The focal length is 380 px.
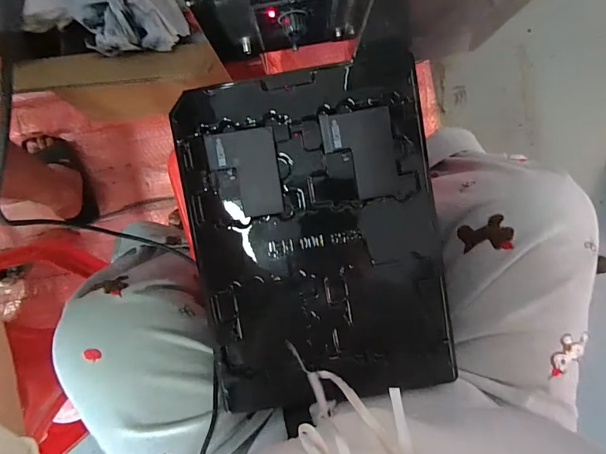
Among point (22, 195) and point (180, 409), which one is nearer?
point (180, 409)

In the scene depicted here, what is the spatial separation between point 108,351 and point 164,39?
1.539 ft

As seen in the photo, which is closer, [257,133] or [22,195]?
[257,133]

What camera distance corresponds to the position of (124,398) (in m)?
0.384

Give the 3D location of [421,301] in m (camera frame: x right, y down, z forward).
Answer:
(0.105, 0.066, 0.339)

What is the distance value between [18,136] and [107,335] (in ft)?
2.650

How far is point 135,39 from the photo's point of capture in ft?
1.987

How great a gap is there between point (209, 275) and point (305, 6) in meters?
0.233

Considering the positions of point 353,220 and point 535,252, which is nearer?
point 353,220

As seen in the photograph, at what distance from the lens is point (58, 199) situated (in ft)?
2.871

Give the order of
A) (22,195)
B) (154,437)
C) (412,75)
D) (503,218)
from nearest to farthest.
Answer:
(412,75) < (154,437) < (503,218) < (22,195)

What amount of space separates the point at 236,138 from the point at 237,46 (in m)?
0.085

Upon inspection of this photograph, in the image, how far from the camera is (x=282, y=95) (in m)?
0.331

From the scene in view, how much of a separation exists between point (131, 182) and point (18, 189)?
0.260 m

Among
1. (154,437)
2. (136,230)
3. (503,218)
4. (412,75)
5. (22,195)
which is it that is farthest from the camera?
(22,195)

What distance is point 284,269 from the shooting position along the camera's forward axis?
341 millimetres

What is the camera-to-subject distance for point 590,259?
0.404 metres

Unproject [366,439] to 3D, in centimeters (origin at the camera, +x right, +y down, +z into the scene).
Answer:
(3.2, 10.7, 19.3)

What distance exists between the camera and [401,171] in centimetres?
33.1

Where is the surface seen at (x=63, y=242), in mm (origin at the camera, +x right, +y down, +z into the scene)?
(-584, 39, 930)

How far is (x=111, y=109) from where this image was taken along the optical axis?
2.901 ft

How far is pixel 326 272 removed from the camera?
0.347 metres

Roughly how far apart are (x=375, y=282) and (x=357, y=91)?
168mm
